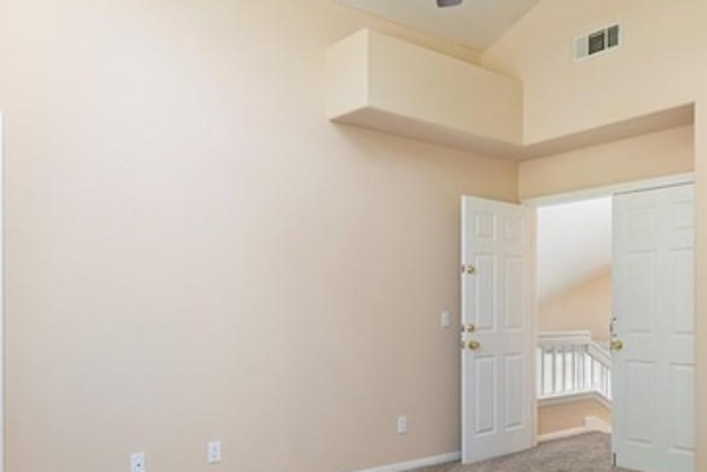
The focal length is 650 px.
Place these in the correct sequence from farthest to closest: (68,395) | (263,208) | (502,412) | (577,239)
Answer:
1. (577,239)
2. (502,412)
3. (263,208)
4. (68,395)

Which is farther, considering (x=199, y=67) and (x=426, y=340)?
(x=426, y=340)

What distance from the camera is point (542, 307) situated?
833cm

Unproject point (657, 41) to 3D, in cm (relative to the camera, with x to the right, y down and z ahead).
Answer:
(193, -122, 404)

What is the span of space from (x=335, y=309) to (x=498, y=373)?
1.51 m

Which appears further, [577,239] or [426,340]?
[577,239]

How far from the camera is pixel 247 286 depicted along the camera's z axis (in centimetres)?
408

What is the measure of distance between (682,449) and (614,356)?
2.69 ft

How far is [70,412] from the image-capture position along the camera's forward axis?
349 centimetres

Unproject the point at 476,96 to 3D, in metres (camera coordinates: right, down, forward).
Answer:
(0.90, -1.00, 4.73)

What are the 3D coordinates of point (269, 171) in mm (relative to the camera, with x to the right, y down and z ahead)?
(-511, -388, 4233)

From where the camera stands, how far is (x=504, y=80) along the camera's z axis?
4877 mm

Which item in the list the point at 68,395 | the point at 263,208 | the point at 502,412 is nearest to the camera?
the point at 68,395

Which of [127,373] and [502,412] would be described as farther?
[502,412]

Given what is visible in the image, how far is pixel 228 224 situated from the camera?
405 cm

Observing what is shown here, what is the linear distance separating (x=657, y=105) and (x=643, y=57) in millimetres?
351

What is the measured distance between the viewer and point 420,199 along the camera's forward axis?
16.1ft

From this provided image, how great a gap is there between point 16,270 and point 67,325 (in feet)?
1.15

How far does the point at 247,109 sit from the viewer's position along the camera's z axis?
4195mm

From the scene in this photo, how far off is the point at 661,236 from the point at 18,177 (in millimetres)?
3944

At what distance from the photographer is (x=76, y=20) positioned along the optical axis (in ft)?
12.2

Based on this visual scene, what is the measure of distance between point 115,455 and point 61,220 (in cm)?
127

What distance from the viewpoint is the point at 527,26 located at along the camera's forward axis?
5006 mm
